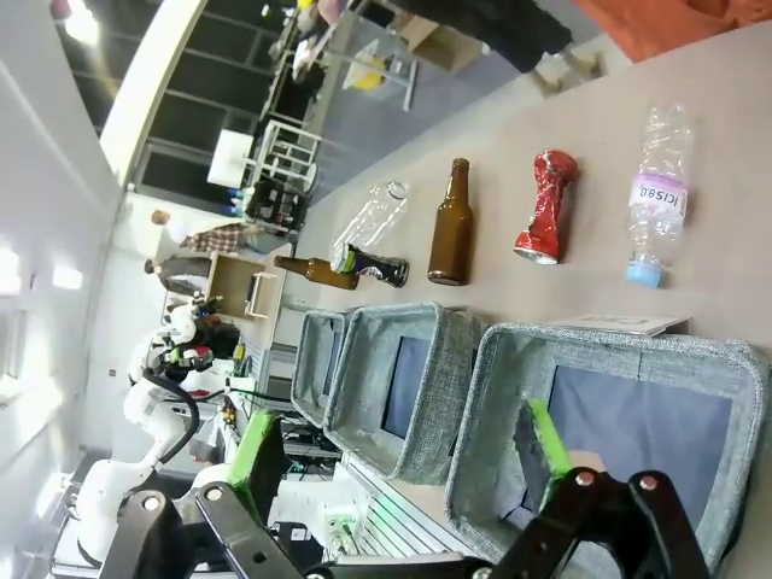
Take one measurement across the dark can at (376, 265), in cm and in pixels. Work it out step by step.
Actual size: about 13.5 cm
Edge pixels: (334, 255), (407, 274)
Size in the image = sqrt((407 - 334)^2 + (274 - 255)^2) = 75 px
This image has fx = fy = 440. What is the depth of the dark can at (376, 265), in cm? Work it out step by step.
Distance = focal length * actual size / size in the image = 440 * 13.5 / 75 = 79.2 cm
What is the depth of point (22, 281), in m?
2.702
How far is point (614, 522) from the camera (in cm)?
8.9
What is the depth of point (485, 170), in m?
0.643
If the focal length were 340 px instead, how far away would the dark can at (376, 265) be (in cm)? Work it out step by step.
Distance = focal length * actual size / size in the image = 340 * 13.5 / 75 = 61.2 cm
